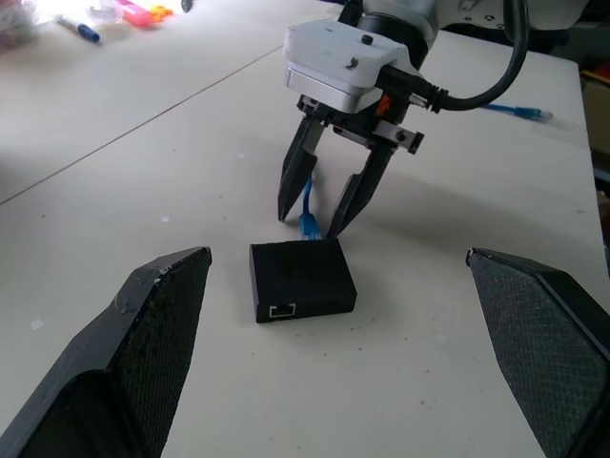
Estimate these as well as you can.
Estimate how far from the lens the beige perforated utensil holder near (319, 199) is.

I can't tell, because I don't see any beige perforated utensil holder.

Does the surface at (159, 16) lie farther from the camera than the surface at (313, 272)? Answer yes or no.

Yes.

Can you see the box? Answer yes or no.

Yes.

